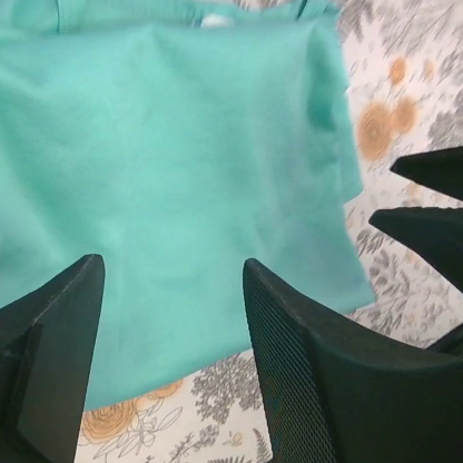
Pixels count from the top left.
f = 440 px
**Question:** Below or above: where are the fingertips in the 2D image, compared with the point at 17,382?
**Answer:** Above.

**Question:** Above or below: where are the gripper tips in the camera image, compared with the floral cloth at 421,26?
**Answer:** Below.

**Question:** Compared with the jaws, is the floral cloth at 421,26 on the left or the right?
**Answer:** Right.

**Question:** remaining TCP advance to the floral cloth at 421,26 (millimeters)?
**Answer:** 276 mm.

